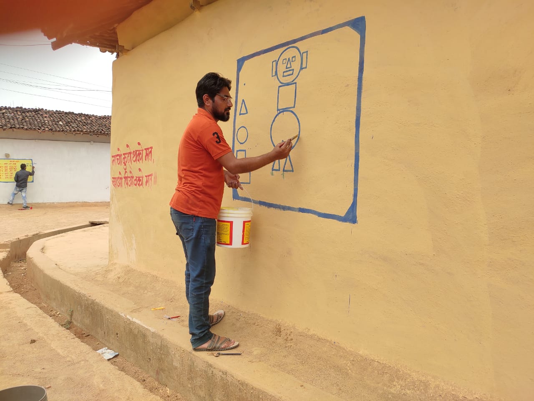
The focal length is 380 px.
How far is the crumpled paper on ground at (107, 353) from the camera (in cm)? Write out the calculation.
Endpoints: (96, 351), (118, 354)
Actual size ~ 20.7 cm
Apparent size = sqrt((118 - 96)**2 + (354 - 351)**2) = 22 px
Depth = focal length * actual size / apparent size = 380 * 20.7 / 22 = 357.5 cm
